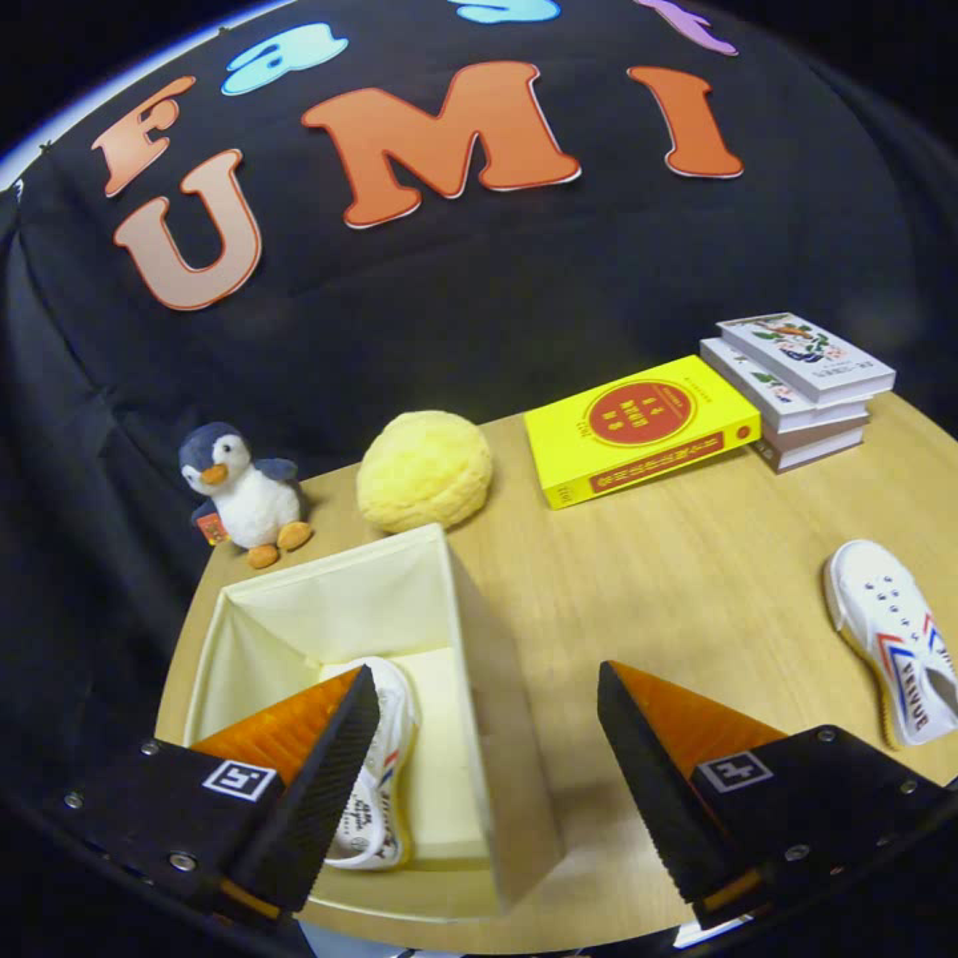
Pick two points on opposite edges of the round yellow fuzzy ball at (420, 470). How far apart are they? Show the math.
Actual size ≈ 15.8 cm
Edge pixels: (355, 477), (493, 464)
Apparent size = √((493 - 355)² + (477 - 464)²) = 139 px
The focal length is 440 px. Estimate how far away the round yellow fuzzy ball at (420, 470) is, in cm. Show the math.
Distance = focal length · actual size / apparent size = 440 · 15.8 / 139 = 50.0 cm
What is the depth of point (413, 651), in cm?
36.9
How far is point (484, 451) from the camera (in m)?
0.50
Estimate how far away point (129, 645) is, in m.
0.74
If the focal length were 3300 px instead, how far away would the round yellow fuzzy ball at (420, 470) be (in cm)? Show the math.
Distance = focal length · actual size / apparent size = 3300 · 15.8 / 139 = 375.1 cm
